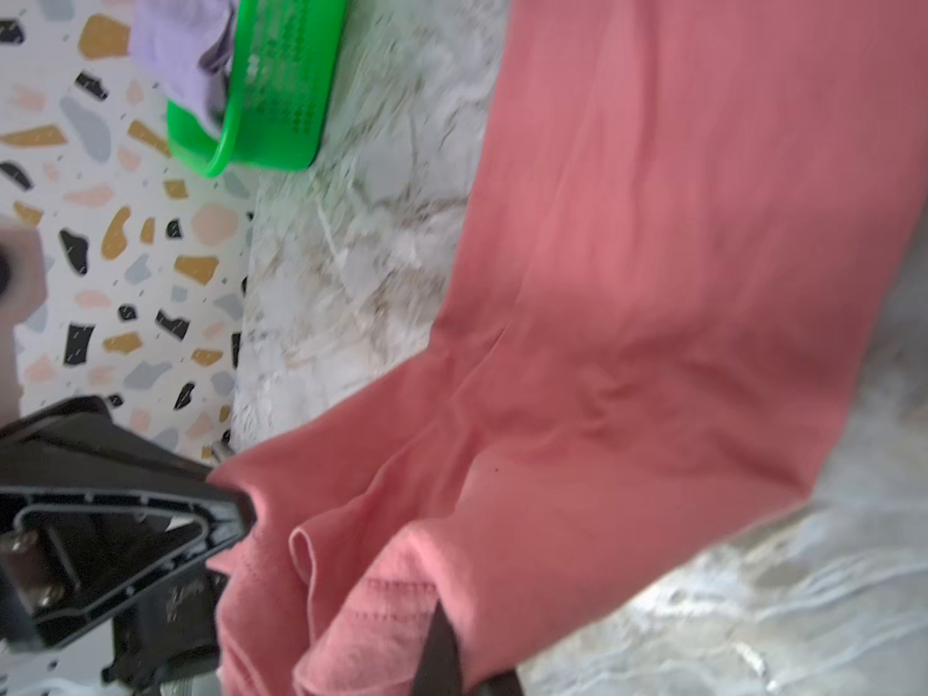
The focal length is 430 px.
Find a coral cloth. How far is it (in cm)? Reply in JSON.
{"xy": [715, 150], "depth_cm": 17.7}
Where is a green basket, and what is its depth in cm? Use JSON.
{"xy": [287, 33], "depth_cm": 38.1}
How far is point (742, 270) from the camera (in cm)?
17.0
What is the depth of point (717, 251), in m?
0.176
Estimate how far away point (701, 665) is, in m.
0.186
